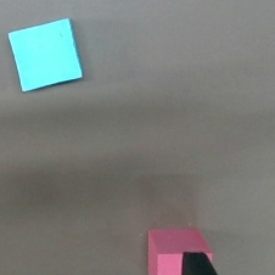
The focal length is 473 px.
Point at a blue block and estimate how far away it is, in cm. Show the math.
Location: (44, 54)
Opposite edges: (15, 63), (77, 48)
Apparent span = √((77 − 15)² + (63 − 48)²) = 64 px
True span ≈ 6.2 cm
Distance from the camera = focal length × true span ÷ apparent span = 473 × 6.2 ÷ 64 = 45.8 cm
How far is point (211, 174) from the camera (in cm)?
54.5
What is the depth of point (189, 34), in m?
0.52
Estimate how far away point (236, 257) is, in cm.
56.2
